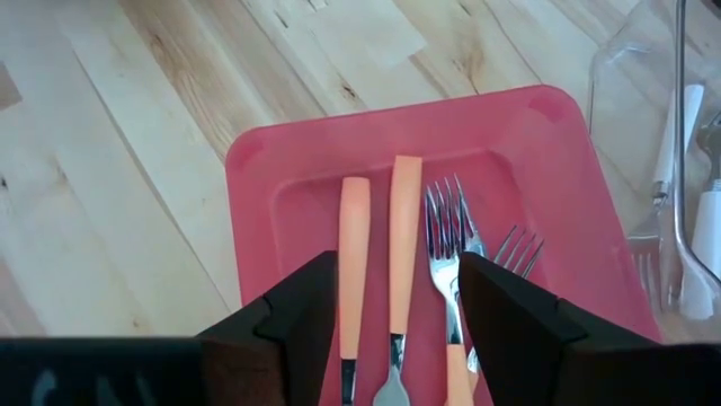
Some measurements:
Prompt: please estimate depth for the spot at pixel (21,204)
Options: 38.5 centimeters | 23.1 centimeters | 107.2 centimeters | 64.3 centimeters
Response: 23.1 centimeters

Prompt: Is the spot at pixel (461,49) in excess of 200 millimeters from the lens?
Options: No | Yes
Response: Yes

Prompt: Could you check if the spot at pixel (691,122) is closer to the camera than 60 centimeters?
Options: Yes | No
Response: Yes

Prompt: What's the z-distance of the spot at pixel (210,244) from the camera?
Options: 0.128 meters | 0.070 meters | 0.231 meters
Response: 0.231 meters

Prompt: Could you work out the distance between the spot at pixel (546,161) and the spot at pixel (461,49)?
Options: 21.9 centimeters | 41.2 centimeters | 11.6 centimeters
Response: 11.6 centimeters

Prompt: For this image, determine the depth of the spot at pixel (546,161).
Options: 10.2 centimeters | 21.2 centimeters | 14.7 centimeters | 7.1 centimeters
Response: 21.2 centimeters

